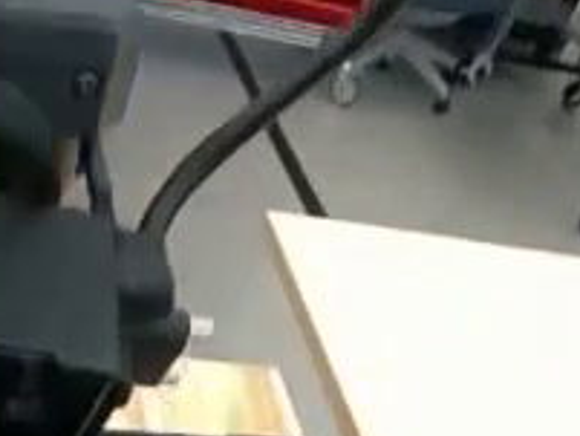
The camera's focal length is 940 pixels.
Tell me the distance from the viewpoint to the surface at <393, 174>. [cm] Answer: 325.3cm
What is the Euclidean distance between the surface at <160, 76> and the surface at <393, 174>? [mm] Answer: 849mm
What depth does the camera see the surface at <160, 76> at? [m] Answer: 3.237m
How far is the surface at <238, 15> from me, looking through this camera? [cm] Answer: 335.5cm
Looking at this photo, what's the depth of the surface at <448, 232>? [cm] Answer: 304.4cm
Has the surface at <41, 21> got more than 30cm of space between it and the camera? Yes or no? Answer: no
